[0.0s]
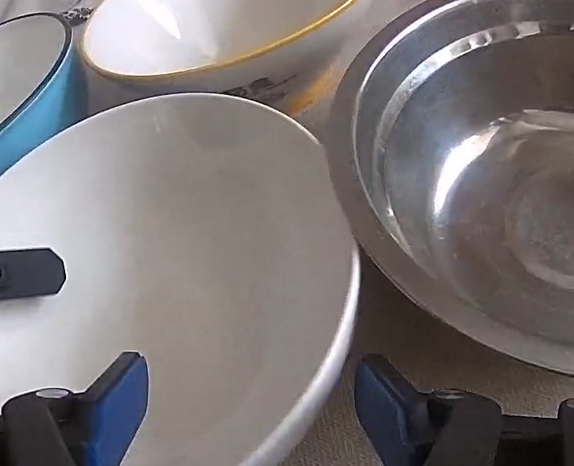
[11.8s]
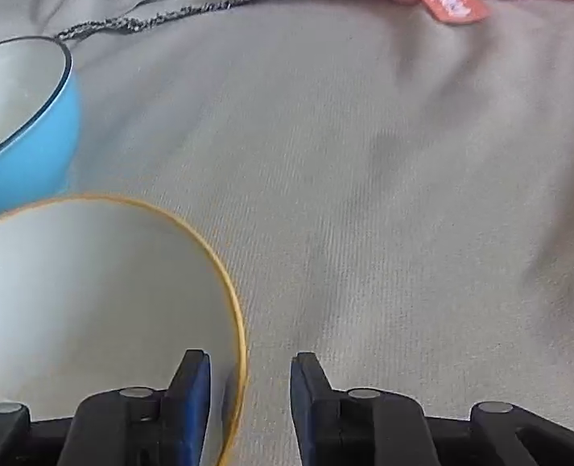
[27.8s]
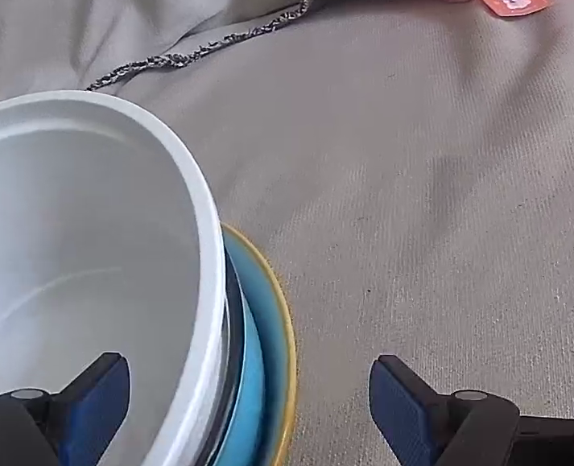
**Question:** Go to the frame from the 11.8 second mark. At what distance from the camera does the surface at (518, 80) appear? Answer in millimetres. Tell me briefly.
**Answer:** Depth: 321 mm.

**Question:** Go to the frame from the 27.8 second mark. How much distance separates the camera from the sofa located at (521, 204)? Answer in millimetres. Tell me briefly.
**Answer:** Around 232 mm.

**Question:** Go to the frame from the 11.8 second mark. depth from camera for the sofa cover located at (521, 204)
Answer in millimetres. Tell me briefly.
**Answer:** The depth is 262 mm.

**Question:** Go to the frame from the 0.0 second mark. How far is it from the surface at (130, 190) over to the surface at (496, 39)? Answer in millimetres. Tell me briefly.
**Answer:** Around 158 mm.

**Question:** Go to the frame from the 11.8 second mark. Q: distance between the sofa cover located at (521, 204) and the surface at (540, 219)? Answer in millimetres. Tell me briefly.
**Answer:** 12 mm or so.

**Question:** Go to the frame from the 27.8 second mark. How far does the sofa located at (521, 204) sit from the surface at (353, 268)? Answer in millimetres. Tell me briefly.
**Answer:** About 73 mm apart.

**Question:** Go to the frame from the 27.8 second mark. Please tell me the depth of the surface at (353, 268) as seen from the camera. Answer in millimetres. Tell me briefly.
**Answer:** Approximately 244 mm.

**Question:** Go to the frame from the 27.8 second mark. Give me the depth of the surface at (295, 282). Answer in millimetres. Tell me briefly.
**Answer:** Roughly 249 mm from the viewpoint.

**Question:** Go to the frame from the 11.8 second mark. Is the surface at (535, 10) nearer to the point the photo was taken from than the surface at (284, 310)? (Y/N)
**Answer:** N

